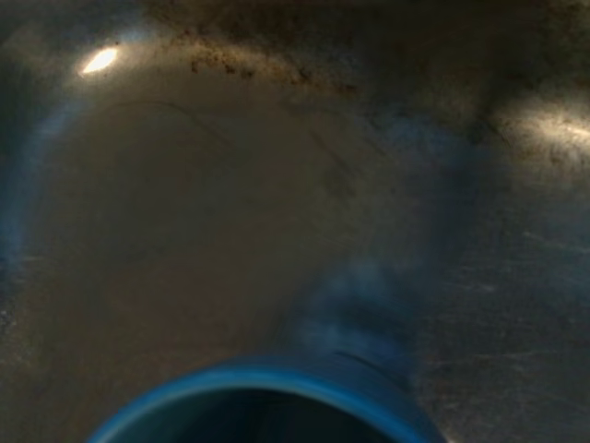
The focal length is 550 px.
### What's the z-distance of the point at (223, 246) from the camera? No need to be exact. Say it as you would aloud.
Five inches.

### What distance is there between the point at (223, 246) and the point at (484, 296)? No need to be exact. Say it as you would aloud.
Two inches.

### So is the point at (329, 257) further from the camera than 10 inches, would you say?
No.

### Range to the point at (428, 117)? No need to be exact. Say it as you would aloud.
Four inches.

